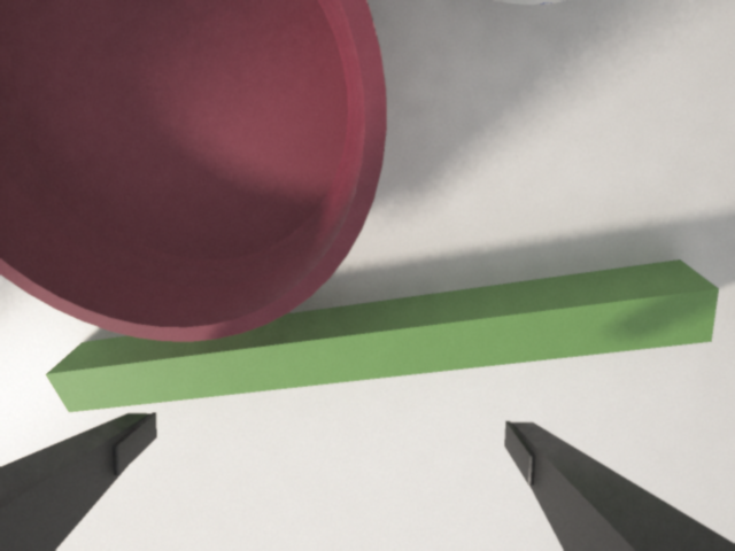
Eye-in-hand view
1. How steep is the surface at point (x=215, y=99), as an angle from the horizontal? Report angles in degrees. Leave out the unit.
0
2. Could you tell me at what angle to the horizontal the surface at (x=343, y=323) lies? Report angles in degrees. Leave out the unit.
90
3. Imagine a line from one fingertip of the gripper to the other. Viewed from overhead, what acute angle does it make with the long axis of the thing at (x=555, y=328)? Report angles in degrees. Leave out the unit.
13
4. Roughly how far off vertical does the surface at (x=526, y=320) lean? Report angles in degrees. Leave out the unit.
90
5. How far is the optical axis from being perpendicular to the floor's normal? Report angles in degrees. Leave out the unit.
64
